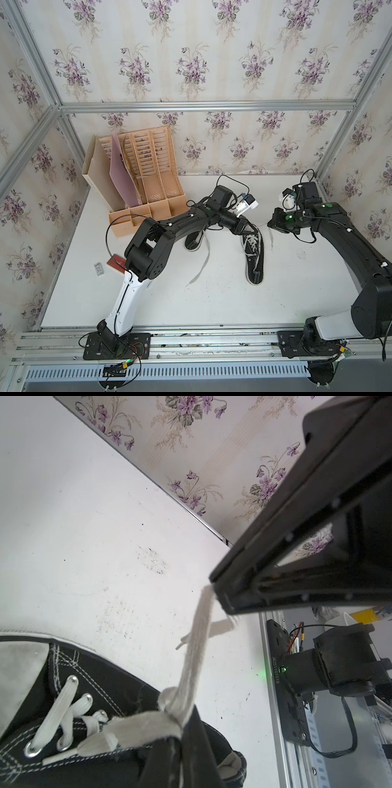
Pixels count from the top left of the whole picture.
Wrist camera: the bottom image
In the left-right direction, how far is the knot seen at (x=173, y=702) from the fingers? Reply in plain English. Lining my fingers up with the knot seen at (x=173, y=702) takes a sideways move of 0.4 cm left.
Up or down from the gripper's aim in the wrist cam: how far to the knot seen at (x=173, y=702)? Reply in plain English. Viewed through the wrist-mounted camera, the knot seen at (x=173, y=702) is displaced vertically from the gripper's boresight by 0.8 cm up.
